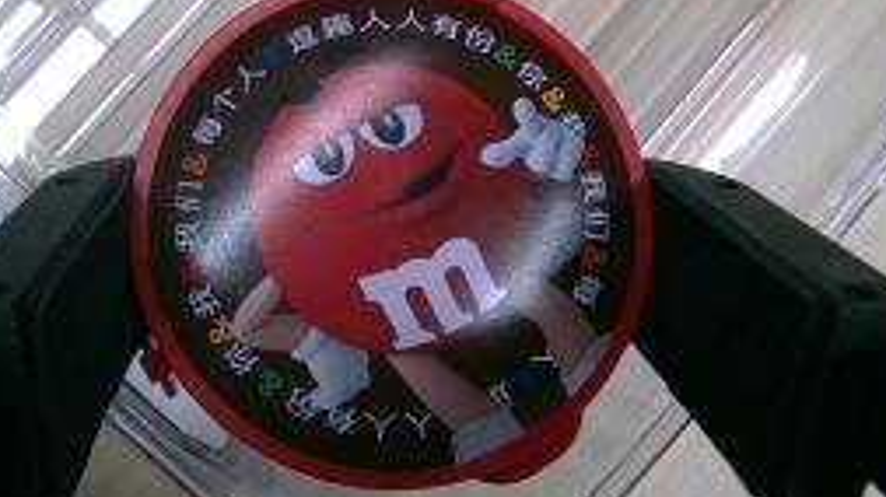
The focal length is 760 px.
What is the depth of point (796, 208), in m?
0.178
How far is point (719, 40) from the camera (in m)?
0.180
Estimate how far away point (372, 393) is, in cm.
8.8
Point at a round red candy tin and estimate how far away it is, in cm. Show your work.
Pixel: (390, 211)
Edge pixels: (134, 227), (649, 227)
Apparent size = 649 - 134 = 515 px
True size: about 6.3 cm
Depth = focal length * true size / apparent size = 760 * 6.3 / 515 = 9.3 cm
